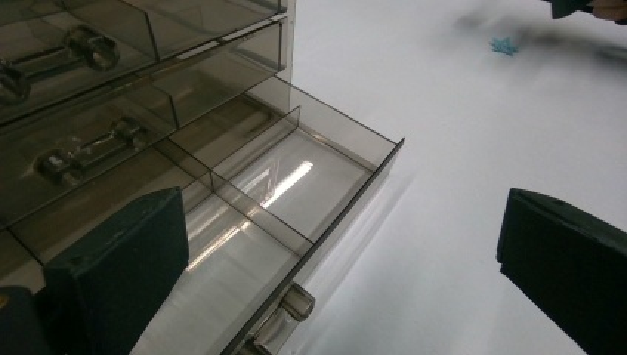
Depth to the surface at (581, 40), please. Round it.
0.38 metres
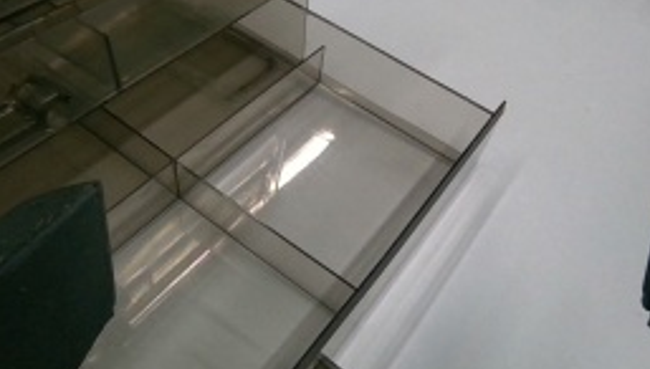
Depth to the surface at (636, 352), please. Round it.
0.16 metres
